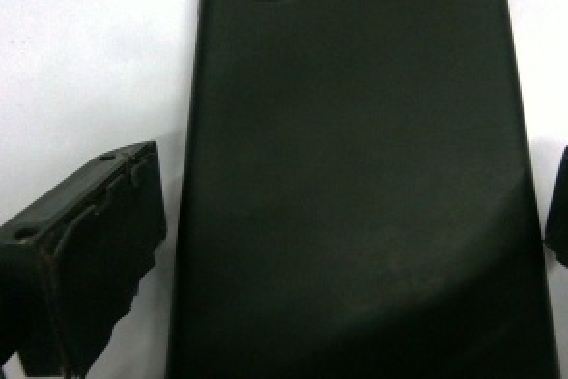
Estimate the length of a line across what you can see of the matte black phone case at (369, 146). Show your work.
Real span ≈ 7.5 cm
Opposite edges: (188, 146), (526, 146)
Span in pixels = 526 - 188 = 338 px
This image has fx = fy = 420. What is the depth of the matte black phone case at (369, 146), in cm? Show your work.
Depth = focal length * real span / span in pixels = 420 * 7.5 / 338 = 9.3 cm
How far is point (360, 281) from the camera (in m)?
0.085
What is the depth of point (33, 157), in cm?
10.2
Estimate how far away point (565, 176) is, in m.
0.080
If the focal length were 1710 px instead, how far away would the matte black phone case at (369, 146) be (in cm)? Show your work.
Depth = focal length * real span / span in pixels = 1710 * 7.5 / 338 = 37.9 cm
